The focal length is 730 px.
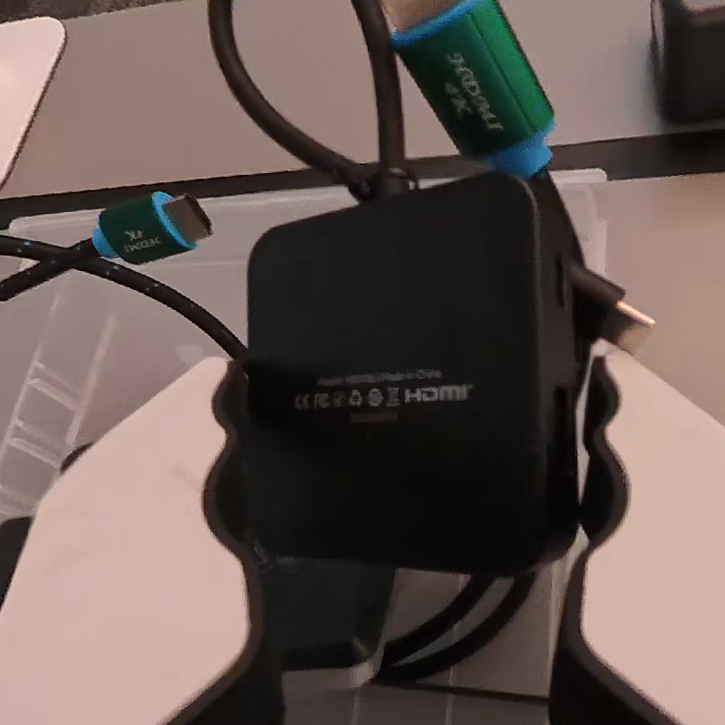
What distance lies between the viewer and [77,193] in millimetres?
447

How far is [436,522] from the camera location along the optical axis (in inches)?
4.64

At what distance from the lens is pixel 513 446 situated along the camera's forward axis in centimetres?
11.2

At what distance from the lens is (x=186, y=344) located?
342mm

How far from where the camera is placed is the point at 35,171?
46.9 cm

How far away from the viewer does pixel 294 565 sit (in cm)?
19.5

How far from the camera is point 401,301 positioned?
0.125 metres
